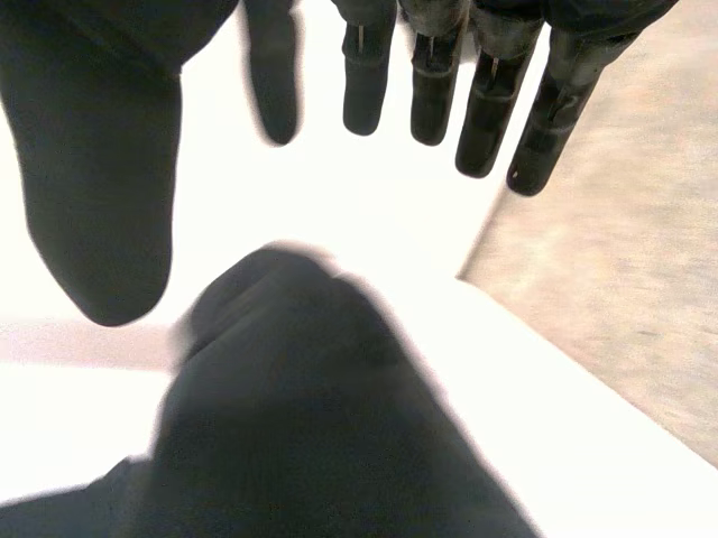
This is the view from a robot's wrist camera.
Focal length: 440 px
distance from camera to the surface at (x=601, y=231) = 70.2 cm
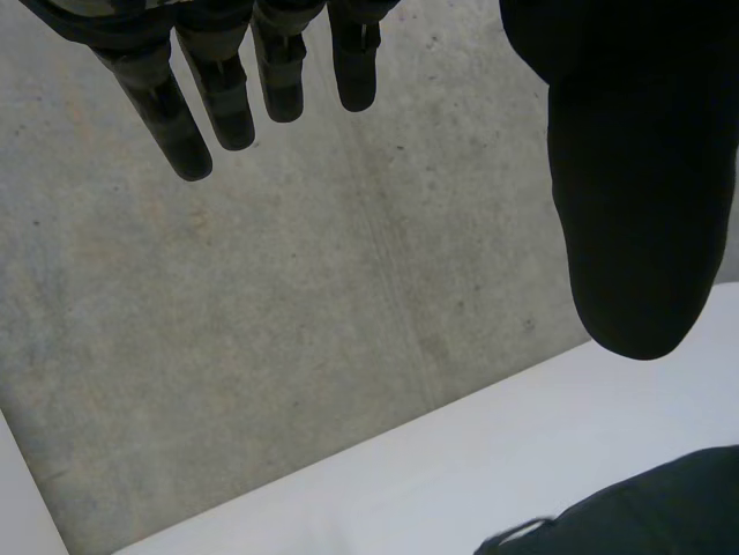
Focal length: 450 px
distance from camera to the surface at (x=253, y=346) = 67.8 cm
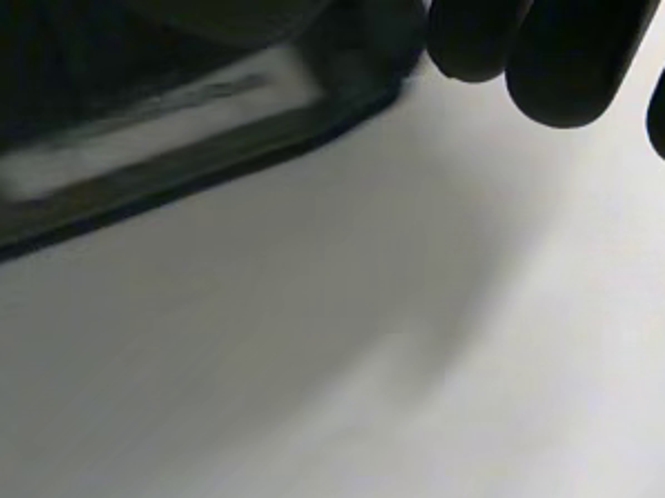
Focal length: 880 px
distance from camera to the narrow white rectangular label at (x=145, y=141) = 19.4 cm
